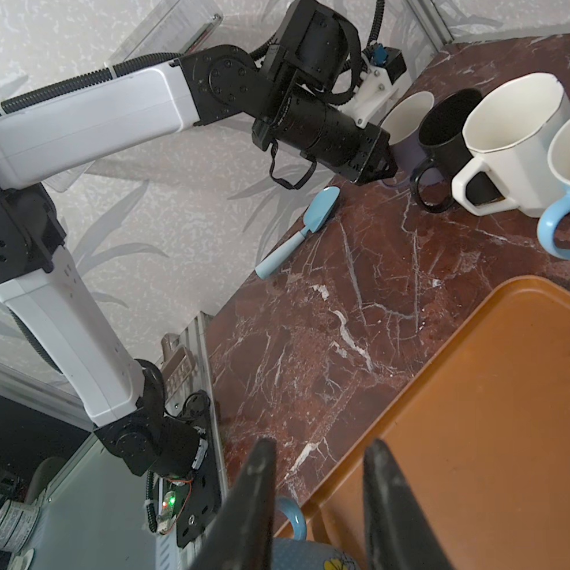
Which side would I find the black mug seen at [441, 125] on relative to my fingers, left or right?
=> Right
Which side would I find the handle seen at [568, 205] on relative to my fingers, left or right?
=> Right
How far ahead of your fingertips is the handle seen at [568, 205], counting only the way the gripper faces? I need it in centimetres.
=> 18.8 centimetres
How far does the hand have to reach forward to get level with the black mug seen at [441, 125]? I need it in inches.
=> 16.1 inches
